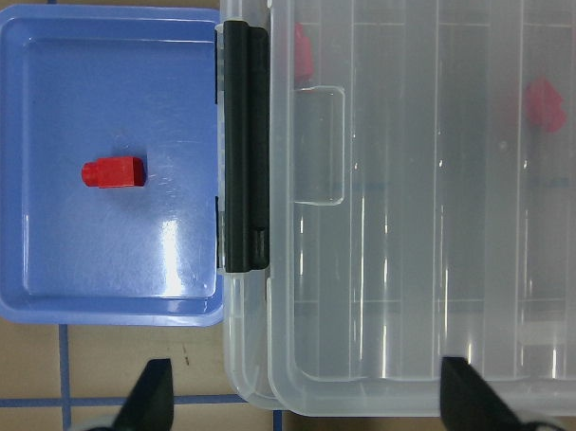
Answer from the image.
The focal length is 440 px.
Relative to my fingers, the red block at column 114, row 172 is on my left.
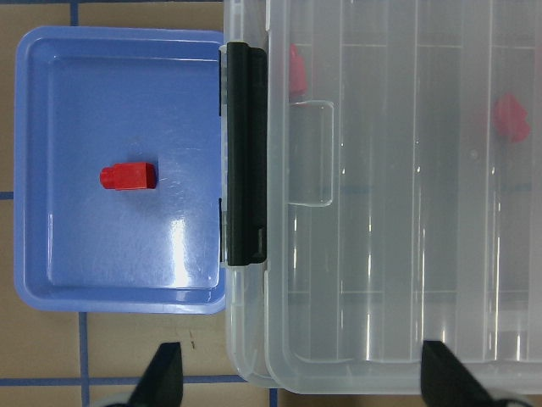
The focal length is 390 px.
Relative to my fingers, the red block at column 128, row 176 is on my left.
